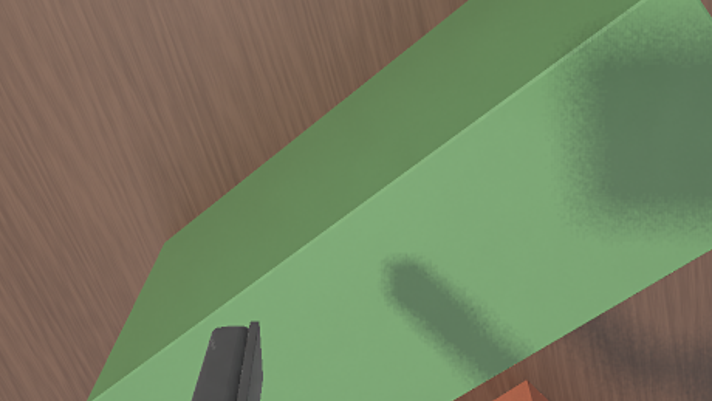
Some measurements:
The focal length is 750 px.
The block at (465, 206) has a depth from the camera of 6.5 in.
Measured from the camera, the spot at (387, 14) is 9.0 in away.
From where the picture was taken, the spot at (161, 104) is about 9.7 in away.
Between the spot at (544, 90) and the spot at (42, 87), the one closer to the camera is the spot at (544, 90).
